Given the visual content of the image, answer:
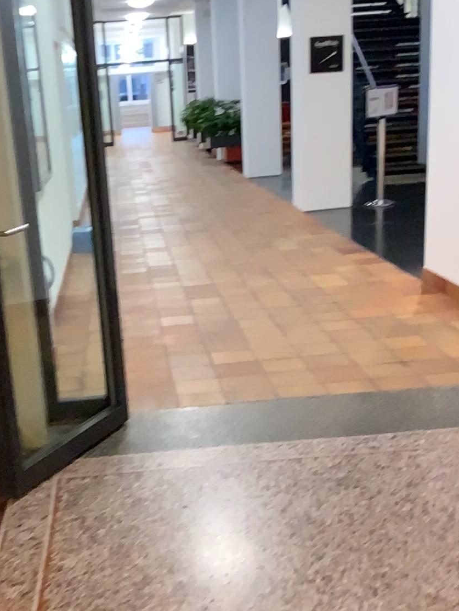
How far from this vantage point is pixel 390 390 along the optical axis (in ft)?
14.4

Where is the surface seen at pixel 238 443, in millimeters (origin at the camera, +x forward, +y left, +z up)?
(3853, -39, -612)

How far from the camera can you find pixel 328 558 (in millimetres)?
2865

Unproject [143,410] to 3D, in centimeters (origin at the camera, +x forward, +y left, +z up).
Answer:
(427, 42, -52)

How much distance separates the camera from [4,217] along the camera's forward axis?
3623mm

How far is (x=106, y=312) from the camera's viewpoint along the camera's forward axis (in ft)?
12.6

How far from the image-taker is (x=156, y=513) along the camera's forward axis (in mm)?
3224

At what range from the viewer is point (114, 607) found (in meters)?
2.60

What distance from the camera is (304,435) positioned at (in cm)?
392

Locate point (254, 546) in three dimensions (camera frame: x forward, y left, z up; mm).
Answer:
(2957, -87, -822)

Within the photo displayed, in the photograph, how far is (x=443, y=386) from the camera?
14.4 ft

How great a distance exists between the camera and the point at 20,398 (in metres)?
3.97
